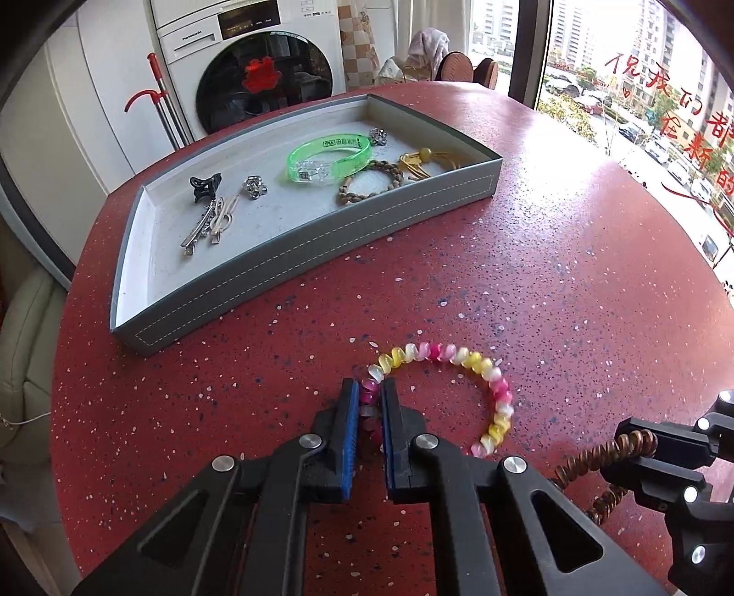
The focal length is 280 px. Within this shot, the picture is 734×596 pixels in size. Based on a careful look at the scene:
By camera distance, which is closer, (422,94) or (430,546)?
(430,546)

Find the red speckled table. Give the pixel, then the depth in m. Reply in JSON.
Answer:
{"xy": [573, 284], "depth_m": 0.156}

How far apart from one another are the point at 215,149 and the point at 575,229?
36.2 cm

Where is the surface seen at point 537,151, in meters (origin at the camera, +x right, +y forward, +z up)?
(0.203, 0.258, 0.197)

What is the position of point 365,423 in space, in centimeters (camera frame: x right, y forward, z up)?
(-0.2, 12.0, -4.9)

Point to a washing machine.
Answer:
(261, 68)

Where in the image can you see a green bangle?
(328,158)

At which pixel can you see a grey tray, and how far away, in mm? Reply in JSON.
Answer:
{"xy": [293, 256], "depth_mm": 153}

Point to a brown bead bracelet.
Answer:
[371,181]

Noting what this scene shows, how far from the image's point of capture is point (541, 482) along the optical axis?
0.183 ft

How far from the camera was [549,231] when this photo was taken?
0.183 m

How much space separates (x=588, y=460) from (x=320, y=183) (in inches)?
10.39

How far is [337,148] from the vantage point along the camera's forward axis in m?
0.244

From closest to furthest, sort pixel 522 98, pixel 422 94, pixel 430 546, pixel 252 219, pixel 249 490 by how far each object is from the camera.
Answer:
pixel 249 490 < pixel 430 546 < pixel 252 219 < pixel 422 94 < pixel 522 98

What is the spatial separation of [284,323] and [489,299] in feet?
0.385

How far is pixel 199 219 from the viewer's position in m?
0.208

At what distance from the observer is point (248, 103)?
0.714 meters

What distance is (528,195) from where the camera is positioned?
8.11 inches

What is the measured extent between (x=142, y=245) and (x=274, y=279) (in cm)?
15.8

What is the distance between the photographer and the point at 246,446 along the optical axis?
0.119 metres

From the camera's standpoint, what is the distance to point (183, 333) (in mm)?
149

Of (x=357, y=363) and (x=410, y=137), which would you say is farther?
(x=410, y=137)
